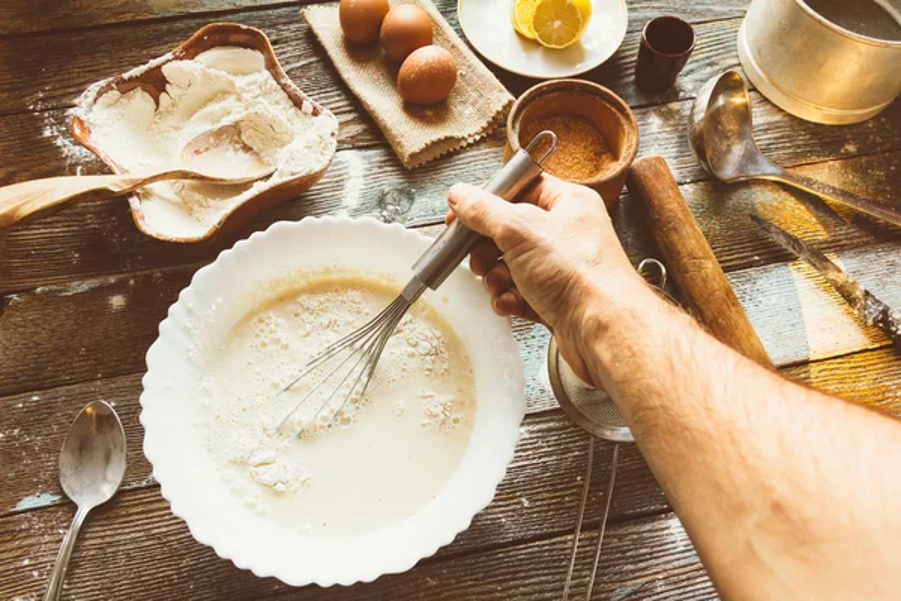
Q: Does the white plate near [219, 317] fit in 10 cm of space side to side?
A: Nope
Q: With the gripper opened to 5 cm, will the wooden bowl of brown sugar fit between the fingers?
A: Nope
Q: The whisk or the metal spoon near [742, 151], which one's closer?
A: whisk
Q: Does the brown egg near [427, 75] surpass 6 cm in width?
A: Nope
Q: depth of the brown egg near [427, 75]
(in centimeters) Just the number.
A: 81.7
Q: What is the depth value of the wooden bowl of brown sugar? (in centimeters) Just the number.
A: 80.1
